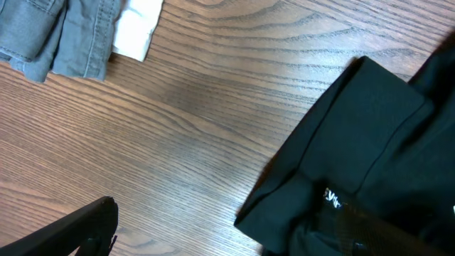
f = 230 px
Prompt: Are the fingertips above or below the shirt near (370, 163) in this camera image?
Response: Below

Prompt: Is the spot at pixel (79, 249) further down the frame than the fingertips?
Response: Yes

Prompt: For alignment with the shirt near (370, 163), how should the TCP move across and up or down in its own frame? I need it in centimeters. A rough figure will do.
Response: 13 to the right, 5 down

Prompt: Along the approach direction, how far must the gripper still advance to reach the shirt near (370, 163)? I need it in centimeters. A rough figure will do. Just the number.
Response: 10

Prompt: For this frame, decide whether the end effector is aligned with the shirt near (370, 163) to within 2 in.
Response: No

